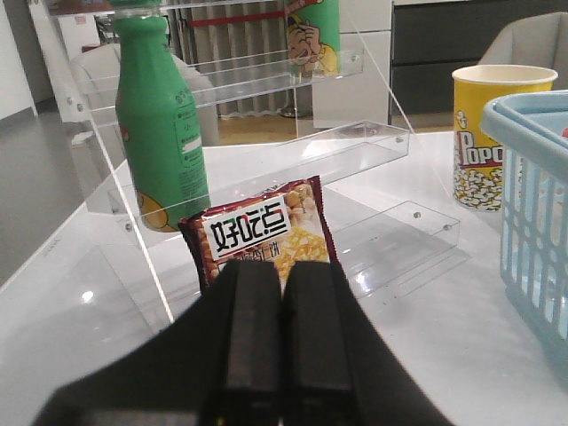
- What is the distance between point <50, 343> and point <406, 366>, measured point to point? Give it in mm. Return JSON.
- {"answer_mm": 330}
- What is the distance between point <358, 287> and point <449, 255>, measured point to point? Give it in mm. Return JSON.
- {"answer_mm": 125}
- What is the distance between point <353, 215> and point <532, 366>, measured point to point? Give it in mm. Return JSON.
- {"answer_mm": 304}
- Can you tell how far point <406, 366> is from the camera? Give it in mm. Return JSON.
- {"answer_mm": 365}
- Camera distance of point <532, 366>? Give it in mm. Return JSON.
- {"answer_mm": 354}
